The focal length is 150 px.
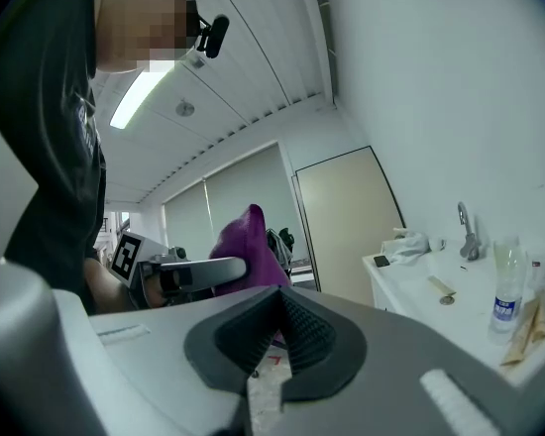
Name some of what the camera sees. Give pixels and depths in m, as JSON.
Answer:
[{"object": "cloth", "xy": [248, 245], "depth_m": 0.174}]

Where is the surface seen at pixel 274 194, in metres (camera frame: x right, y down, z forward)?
(0.038, -0.376, 2.394)

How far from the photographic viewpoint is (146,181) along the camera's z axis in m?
2.93

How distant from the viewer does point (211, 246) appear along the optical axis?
115.39 inches

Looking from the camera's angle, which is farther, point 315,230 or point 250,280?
point 315,230

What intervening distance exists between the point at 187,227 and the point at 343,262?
3237mm

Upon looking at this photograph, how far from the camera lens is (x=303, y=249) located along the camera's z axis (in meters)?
2.23

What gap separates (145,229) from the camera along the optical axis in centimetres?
379.8

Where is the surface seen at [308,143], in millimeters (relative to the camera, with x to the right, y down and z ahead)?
(515, -1090, 1994)

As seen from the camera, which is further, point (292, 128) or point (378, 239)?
point (292, 128)

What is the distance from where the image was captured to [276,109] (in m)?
2.02

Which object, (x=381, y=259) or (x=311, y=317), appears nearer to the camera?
(x=311, y=317)

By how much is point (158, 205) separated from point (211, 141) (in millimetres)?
2525

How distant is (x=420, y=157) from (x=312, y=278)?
1900 millimetres

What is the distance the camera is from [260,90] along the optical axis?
1.61m

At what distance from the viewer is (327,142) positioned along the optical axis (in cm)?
187.8

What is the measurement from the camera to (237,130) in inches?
91.26

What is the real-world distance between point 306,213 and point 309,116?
61.99 inches
